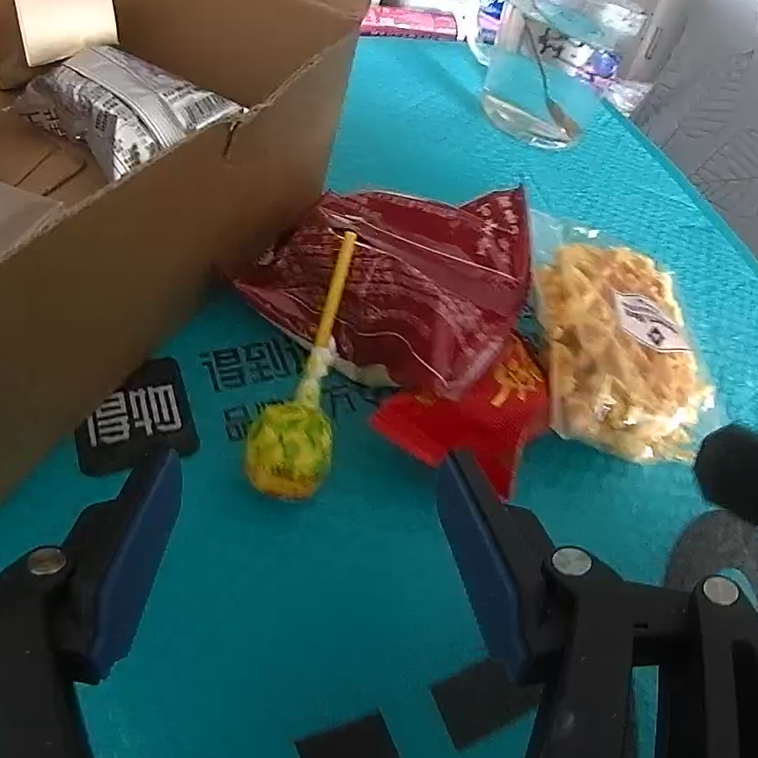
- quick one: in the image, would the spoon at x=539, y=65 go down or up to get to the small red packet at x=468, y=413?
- down
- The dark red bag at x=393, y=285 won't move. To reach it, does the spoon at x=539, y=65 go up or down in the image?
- down
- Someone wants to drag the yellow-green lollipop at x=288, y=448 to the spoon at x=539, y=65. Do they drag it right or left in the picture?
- right
